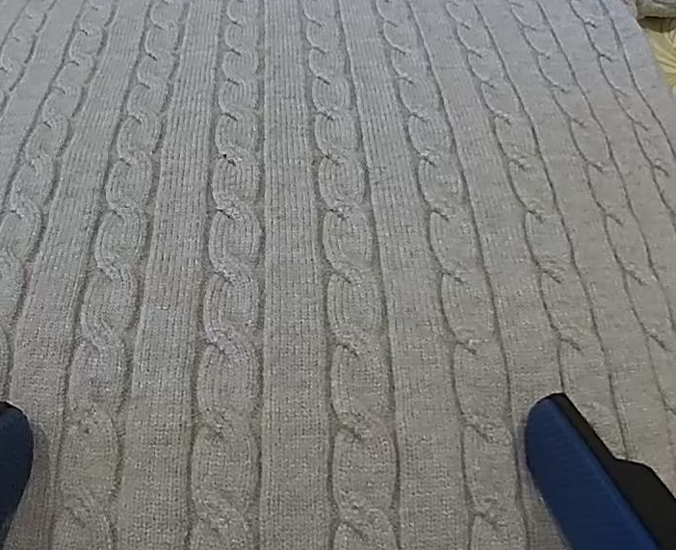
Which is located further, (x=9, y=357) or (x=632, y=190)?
(x=632, y=190)

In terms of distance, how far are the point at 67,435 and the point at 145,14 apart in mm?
159

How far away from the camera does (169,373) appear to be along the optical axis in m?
0.114

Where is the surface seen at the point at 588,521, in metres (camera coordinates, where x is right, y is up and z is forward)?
(0.042, -0.041, 0.085)

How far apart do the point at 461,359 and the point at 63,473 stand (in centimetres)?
8.3

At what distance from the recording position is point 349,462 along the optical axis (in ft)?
0.353

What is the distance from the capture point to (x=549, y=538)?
0.100 meters

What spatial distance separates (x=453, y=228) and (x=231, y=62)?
91 mm

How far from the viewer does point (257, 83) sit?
17.2 cm

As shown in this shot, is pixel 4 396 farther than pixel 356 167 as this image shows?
No

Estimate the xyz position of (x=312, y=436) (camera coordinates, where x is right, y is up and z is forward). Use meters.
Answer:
(-0.004, -0.031, 0.110)

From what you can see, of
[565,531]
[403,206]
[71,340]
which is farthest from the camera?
[403,206]

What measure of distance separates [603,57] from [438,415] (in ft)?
0.514

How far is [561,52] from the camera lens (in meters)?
0.194

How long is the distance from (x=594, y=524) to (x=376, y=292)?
0.223 feet

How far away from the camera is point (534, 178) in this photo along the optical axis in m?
0.155

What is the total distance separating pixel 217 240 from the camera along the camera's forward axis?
13.5 centimetres

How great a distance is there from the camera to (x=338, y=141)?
158 mm

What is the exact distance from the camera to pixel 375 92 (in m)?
0.172

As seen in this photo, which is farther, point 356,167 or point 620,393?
point 356,167

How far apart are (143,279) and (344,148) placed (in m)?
0.064

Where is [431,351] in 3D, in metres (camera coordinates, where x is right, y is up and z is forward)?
(0.020, -0.016, 0.123)

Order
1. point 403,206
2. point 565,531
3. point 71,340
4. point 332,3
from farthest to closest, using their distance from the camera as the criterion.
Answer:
point 332,3 → point 403,206 → point 71,340 → point 565,531
